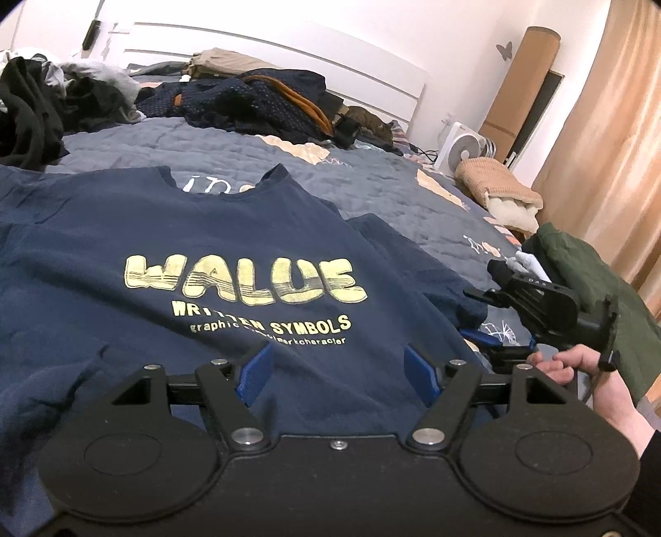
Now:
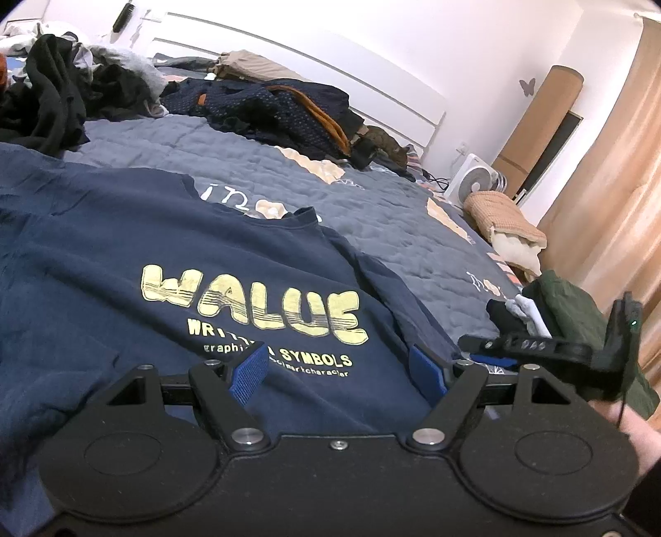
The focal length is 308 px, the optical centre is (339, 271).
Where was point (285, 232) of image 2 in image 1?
[270, 211]
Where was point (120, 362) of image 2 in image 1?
[107, 351]
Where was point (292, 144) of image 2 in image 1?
[273, 131]
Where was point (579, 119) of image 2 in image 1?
[561, 77]
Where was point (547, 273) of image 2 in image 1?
[545, 226]
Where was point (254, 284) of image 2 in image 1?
[241, 261]
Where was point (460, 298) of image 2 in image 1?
[459, 262]
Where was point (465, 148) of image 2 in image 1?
[450, 118]
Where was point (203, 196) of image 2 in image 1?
[186, 188]
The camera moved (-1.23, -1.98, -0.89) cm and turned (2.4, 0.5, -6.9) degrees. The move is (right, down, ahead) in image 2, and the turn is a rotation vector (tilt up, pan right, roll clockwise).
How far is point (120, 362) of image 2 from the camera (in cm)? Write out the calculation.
In image 1: (107, 351)
Lens distortion: too large to triangulate
Estimated depth ≈ 15.3 cm
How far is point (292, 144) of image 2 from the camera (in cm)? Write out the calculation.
In image 1: (273, 131)
Lens distortion: too large to triangulate
Estimated depth ≈ 78.7 cm
